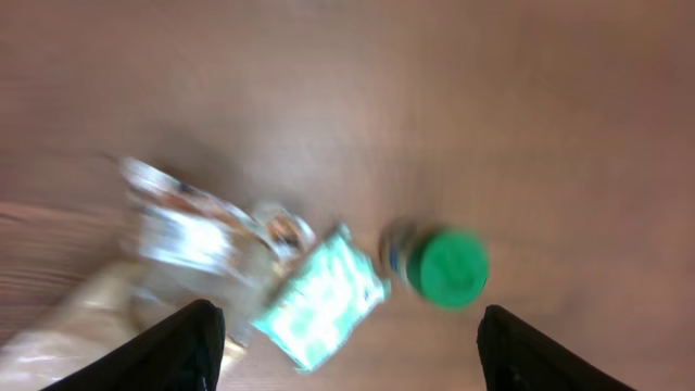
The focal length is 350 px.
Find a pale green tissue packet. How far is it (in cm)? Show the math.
Pixel: (333, 291)
Opposite edges: (281, 348), (366, 257)
Span in the image = sqrt((366 - 281)**2 + (348 - 257)**2) = 125 px
Physical span ~ 11.0 cm
Depth = focal length * physical span / span in the image = 350 * 11.0 / 125 = 30.8 cm
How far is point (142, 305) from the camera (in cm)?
26.5
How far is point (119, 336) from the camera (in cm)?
24.8
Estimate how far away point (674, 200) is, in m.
0.493
